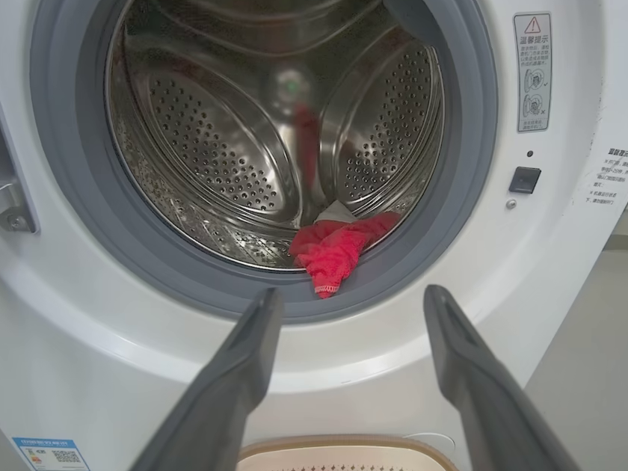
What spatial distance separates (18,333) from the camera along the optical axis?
323 millimetres

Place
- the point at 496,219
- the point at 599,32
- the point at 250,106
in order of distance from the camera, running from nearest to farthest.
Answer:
the point at 599,32, the point at 496,219, the point at 250,106

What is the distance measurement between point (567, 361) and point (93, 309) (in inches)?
33.56

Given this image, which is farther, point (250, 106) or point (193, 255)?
point (250, 106)

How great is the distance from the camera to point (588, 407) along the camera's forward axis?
61.1 centimetres

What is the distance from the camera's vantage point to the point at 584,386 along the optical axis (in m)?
0.653

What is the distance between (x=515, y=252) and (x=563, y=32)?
0.585 ft

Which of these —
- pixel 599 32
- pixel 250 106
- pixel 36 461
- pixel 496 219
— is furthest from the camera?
pixel 250 106

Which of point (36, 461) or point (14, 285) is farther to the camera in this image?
point (36, 461)

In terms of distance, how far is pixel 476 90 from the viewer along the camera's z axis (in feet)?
0.802

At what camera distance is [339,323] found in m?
0.354

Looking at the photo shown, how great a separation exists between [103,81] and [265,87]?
33.1 centimetres

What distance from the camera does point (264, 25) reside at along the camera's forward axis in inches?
20.11

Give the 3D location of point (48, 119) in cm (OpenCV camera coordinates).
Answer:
(-17.4, -7.6, 25.1)

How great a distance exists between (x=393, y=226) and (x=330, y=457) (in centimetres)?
27.1

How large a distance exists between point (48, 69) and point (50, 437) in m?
0.375

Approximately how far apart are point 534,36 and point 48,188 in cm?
35.9

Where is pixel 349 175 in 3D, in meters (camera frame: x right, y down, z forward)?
(0.064, -0.103, 0.621)

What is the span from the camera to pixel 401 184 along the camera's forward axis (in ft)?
1.965

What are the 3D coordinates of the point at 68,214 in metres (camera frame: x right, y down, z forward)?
(-0.184, -0.016, 0.288)

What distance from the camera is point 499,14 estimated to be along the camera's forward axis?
0.730 ft

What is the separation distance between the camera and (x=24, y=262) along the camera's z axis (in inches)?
12.02
